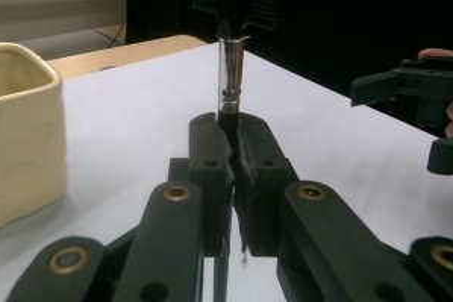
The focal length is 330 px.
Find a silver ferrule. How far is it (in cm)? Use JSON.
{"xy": [231, 46], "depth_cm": 8.4}
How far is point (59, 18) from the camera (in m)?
1.580
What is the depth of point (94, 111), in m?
0.383
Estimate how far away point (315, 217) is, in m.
0.062
